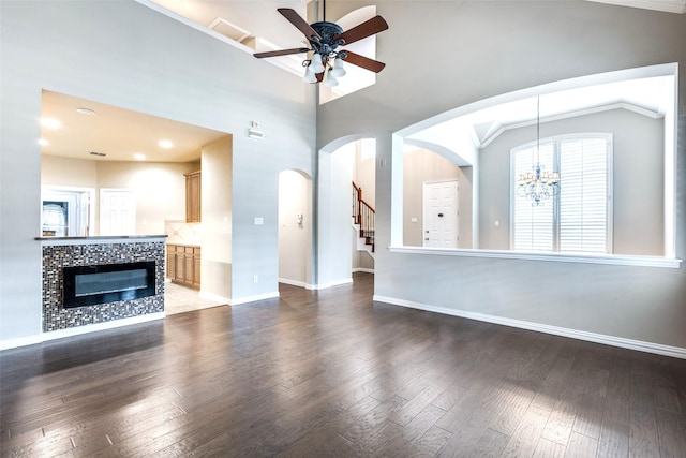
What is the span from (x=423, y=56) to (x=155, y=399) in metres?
5.26

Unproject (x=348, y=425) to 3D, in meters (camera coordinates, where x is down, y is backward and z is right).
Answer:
(1.22, -1.94, 0.04)

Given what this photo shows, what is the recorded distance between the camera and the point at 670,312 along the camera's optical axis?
3.10 meters

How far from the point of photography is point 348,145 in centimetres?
674

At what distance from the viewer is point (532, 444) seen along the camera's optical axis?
178cm

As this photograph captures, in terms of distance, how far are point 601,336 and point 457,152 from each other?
441cm

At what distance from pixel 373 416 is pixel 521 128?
24.3ft

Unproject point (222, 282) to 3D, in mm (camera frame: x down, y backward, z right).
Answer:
(891, -5211, -2004)

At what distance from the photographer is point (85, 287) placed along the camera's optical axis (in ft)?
12.2

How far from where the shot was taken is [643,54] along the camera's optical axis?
124 inches

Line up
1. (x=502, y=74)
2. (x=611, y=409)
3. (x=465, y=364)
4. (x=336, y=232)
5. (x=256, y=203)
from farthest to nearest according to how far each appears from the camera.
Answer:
(x=336, y=232) > (x=256, y=203) > (x=502, y=74) > (x=465, y=364) > (x=611, y=409)

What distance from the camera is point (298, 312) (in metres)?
4.55

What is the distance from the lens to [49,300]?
11.4ft

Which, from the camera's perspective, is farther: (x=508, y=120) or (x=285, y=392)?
(x=508, y=120)

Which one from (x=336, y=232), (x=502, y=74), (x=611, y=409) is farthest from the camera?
(x=336, y=232)

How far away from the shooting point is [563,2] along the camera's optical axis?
11.6 ft

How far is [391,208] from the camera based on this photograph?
204 inches

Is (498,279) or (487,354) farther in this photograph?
(498,279)

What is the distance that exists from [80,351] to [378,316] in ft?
11.0

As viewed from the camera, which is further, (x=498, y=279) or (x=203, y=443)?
(x=498, y=279)

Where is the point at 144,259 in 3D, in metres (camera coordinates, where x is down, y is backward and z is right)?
(0.40, -4.19, -2.66)

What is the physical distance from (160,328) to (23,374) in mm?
1310

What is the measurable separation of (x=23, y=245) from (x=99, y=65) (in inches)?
85.2
